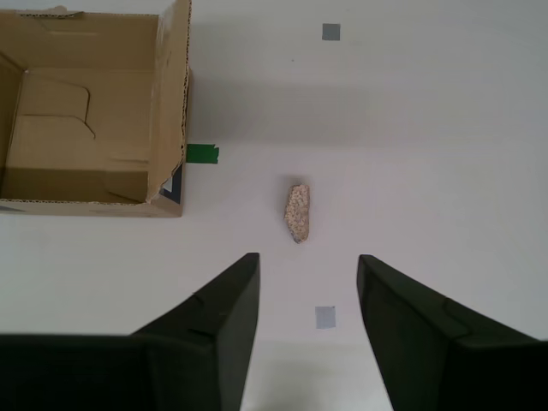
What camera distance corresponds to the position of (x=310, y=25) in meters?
0.469

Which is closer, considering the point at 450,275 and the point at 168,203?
the point at 168,203

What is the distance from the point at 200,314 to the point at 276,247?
1.143 ft

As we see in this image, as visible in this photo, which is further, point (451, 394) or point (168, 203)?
point (168, 203)

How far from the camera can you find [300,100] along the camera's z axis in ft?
1.467

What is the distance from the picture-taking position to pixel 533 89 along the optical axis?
0.451 metres

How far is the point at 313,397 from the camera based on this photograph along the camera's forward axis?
382 mm

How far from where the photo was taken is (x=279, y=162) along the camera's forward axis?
0.431 metres

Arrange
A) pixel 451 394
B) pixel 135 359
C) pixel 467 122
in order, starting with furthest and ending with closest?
1. pixel 467 122
2. pixel 451 394
3. pixel 135 359

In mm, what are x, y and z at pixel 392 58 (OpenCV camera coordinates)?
(155, -210, 459)

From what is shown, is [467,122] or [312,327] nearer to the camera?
[312,327]

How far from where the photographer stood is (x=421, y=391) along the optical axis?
6.6cm

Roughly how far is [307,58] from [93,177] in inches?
12.84

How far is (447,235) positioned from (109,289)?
42.3 centimetres

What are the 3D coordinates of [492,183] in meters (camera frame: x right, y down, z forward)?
(0.274, -0.033, 0.427)

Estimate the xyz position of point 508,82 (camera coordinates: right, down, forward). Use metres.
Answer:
(0.313, -0.174, 0.453)

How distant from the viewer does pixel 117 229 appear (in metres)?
0.413

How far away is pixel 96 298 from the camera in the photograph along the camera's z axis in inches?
15.64

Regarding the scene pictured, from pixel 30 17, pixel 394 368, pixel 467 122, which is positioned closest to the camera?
pixel 394 368

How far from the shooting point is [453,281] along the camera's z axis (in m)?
0.405

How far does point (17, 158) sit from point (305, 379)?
1.491 ft

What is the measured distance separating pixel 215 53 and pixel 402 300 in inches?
18.50

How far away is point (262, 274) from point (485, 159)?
327 millimetres
